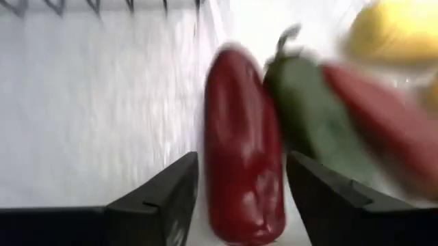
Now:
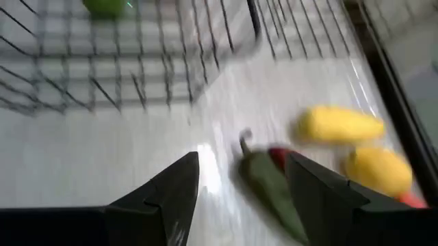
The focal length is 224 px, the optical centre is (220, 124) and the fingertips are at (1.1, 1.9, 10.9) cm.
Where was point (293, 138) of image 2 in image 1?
[346, 55]
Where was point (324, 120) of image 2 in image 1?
[399, 19]
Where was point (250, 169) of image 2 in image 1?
[283, 76]
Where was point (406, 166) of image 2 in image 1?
out of view
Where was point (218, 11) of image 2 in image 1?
out of view
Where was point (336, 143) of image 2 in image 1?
[416, 63]
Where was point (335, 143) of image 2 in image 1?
[415, 63]
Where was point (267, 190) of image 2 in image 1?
[305, 111]
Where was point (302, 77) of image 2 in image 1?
out of view
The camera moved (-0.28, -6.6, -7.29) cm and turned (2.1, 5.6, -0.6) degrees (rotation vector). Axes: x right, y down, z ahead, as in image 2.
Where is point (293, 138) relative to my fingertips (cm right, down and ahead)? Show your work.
Match in image 1: (346, 55)
Lens distortion: small
Without the rotation = (346, 55) rotated by (-2.1, -5.6, 0.6) degrees = (318, 68)
Disparity in y = 68 - 138 = -70 px
Pixels from centre = 68 - 124 = -56 px
Depth = (focal length · move down - pixels from centre · move ahead) / disparity = (224 · (-6.6) - (-56) · (-7.29)) / (-70) = (-1478.4 - 408.24) / (-70) = -1886.64 / (-70) = 27.0 cm
Right of the camera = (x - centre x) · depth / focal length = (293 - 220) · 27.0 / 224 = 8.8 cm
Down from the camera = (y - centre y) · depth / focal length = (138 - 124) · 27.0 / 224 = 1.7 cm
From the fingertips = (right, down, depth) - fingertips = (8.8, 1.7, 27.0) - (1.1, 1.9, 10.9) = (7.7, -0.2, 16.1) cm
Between the fingers? no
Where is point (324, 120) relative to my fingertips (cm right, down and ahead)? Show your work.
Match in image 1: (399, 19)
Lens distortion: small
Without the rotation = (399, 19) rotated by (-2.1, -5.6, 0.6) degrees = (364, 37)
Disparity in y = 37 - 120 = -83 px
Pixels from centre = 37 - 124 = -87 px
Depth = (focal length · move down - pixels from centre · move ahead) / disparity = (224 · (-6.6) - (-87) · (-7.29)) / (-83) = (-1478.4 - 634.23) / (-83) = -2112.63 / (-83) = 25.5 cm
Right of the camera = (x - centre x) · depth / focal length = (324 - 220) · 25.5 / 224 = 11.8 cm
Down from the camera = (y - centre y) · depth / focal length = (120 - 124) · 25.5 / 224 = -0.5 cm
From the fingertips = (right, down, depth) - fingertips = (11.8, -0.5, 25.5) - (1.1, 1.9, 10.9) = (10.7, -2.4, 14.6) cm
Between the fingers? no
